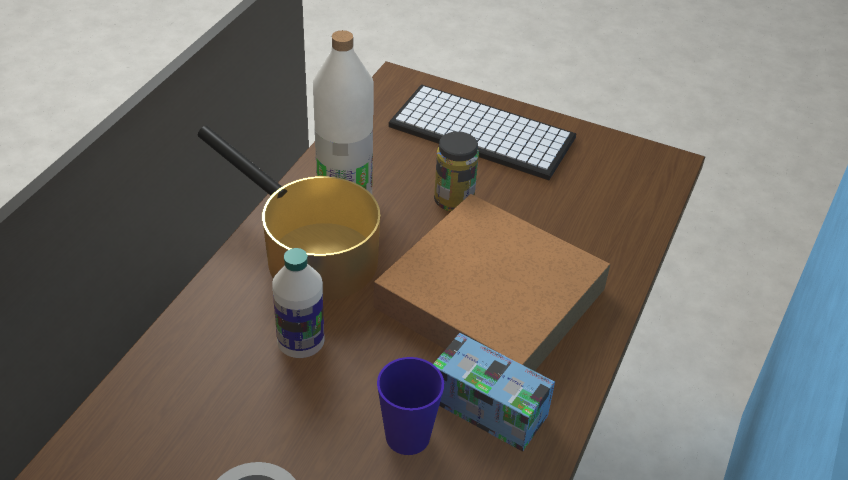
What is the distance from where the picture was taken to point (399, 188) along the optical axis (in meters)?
1.680

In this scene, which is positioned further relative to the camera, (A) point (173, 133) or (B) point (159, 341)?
(A) point (173, 133)

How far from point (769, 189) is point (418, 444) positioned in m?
1.711

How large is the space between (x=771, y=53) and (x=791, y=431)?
2229mm

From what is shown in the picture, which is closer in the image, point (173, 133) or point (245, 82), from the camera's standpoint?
point (173, 133)

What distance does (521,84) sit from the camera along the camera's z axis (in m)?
2.983

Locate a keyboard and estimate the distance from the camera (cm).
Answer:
(490, 129), 177.7 cm

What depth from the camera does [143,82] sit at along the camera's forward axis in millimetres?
2912

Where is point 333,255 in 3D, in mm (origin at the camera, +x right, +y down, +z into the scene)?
(-126, 22, 1430)

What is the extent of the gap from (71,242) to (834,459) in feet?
3.656

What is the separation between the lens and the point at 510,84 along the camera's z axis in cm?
298.1

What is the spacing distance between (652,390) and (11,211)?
53.74 inches

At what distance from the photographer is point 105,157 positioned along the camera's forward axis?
1532mm

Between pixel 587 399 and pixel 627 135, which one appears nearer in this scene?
pixel 587 399

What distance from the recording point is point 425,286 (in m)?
1.446

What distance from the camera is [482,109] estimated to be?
1.818 metres

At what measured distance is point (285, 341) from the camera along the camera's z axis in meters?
1.397

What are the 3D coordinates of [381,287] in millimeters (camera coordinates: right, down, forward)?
(-60, 67, 1446)

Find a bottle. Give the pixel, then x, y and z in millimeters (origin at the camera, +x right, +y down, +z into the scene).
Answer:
(344, 115), at (-114, -179, 1476)
